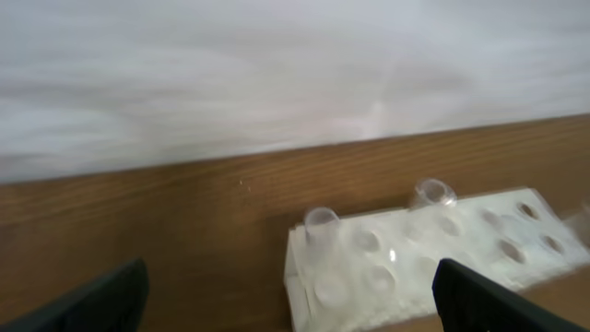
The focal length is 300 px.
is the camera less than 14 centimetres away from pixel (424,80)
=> no
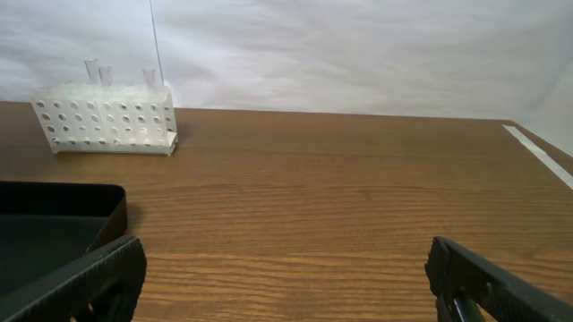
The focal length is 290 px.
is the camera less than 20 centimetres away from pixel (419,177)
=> no
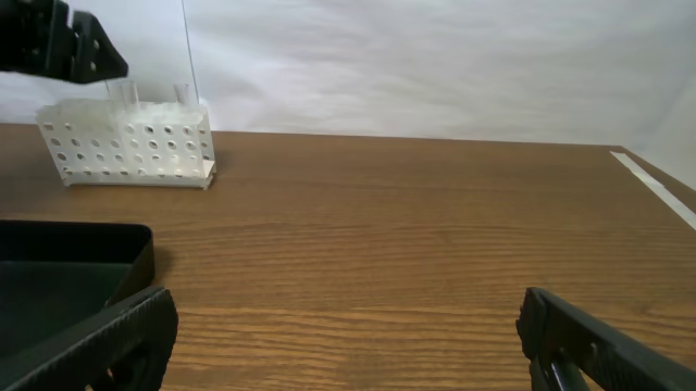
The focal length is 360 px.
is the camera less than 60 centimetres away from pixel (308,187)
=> yes
